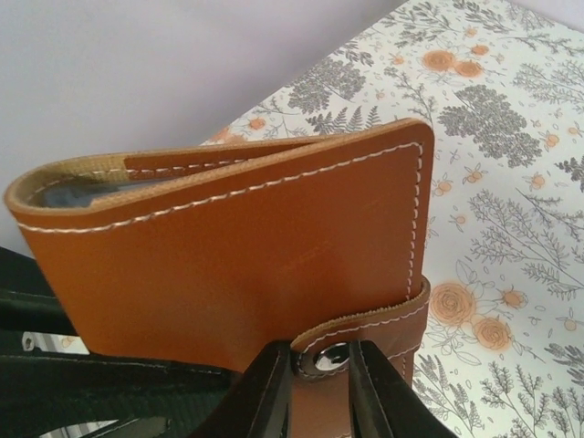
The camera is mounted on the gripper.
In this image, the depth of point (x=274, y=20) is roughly 20 inches.
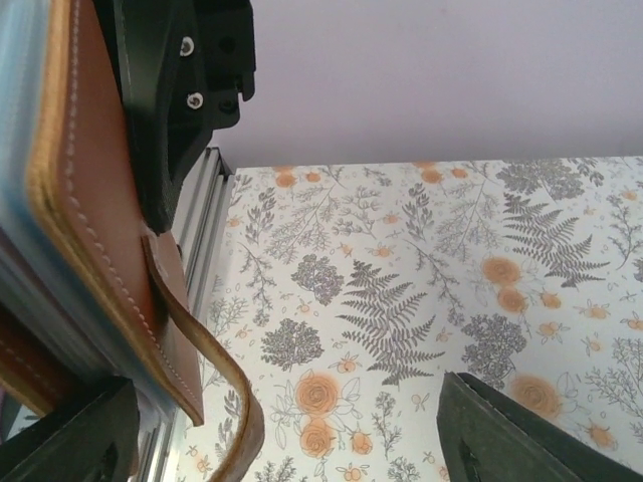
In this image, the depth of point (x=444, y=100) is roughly 24 inches.
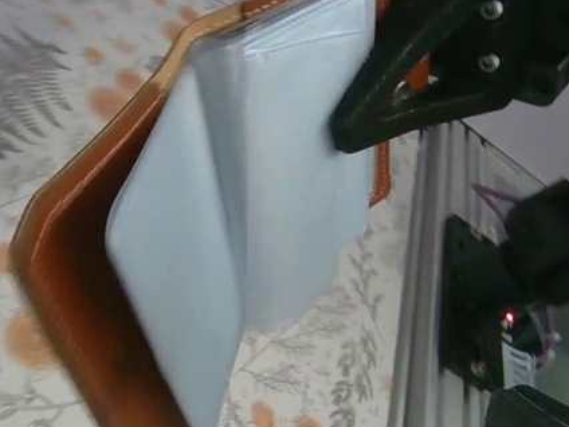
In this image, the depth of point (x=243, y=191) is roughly 6 inches.
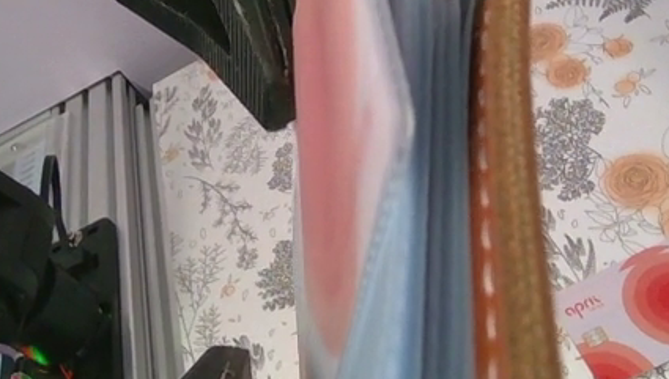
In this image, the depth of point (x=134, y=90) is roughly 28 inches.
